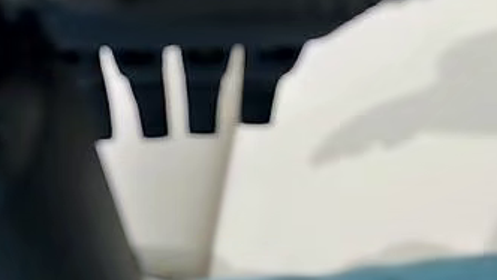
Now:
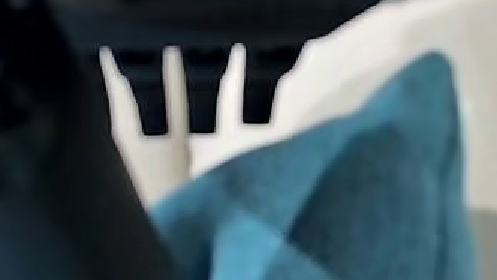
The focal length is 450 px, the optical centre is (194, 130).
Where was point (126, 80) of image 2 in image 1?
on the gripper
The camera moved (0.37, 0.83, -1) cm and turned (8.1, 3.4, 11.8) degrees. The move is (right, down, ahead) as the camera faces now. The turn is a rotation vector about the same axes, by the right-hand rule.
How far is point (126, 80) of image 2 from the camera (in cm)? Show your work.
Same point in image 1: it moves with the camera, so can't triangulate
Depth ≈ 11.7 cm
